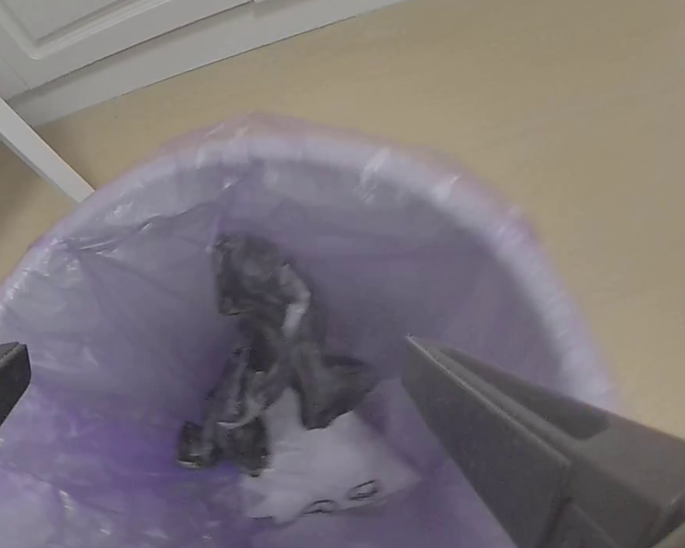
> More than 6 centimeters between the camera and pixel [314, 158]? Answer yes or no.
Yes.
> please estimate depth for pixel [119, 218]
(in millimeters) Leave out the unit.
157
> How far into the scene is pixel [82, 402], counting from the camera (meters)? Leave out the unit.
0.179
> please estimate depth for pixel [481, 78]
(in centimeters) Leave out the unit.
44.6
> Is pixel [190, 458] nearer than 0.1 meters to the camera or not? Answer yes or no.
No.
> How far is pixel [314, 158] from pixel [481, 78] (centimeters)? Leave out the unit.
39.2
